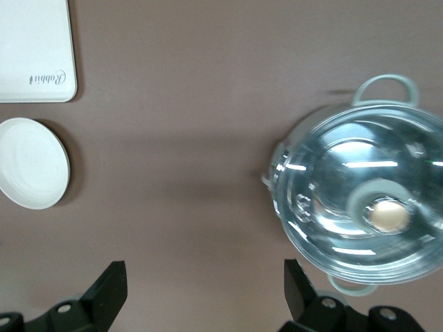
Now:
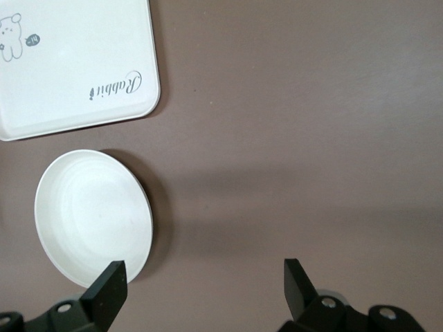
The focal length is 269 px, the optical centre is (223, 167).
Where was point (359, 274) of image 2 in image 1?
[184, 207]
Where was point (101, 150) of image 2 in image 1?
[36, 119]
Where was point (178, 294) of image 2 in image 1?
[86, 215]
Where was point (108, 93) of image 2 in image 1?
[42, 82]
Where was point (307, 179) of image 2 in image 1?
[160, 152]
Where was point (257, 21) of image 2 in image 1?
[137, 53]
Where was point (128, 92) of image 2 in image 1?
[56, 83]
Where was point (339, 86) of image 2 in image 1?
[179, 101]
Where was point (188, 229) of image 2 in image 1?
[93, 175]
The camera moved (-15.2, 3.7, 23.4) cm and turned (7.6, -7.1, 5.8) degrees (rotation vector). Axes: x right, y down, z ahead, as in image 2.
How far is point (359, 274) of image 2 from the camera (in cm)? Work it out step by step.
In image 1: (184, 207)
Lens distortion: small
Corrected for the turn = (184, 207) rotated by (-7.6, 7.1, -5.8) degrees = (223, 246)
Parallax in x = 223 - 359 = -136 px
Pixels from centre = 223 - 223 = 0 px
Depth = (focal length × move right - pixels from centre × move ahead) / parallax = (269 × (-15.2) - 0 × 23.4) / (-136) = (-4088.8 - 0) / (-136) = -4088.8 / (-136) = 30.1 cm
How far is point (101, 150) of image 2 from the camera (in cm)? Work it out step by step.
In image 1: (36, 119)
Lens distortion: small
Corrected for the turn = (36, 119) rotated by (-7.6, 7.1, -5.8) degrees = (81, 173)
Parallax in y = 173 - 150 = 23 px
Pixels from centre = 173 - 167 = 6 px
Depth = (focal length × move down - pixels from centre × move ahead) / parallax = (269 × 3.7 - 6 × 23.4) / 23 = (995.3 - 140.4) / 23 = 854.9 / 23 = 37.2 cm
